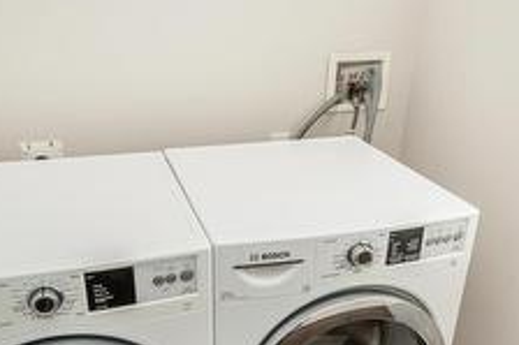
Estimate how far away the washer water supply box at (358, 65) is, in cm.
175.4
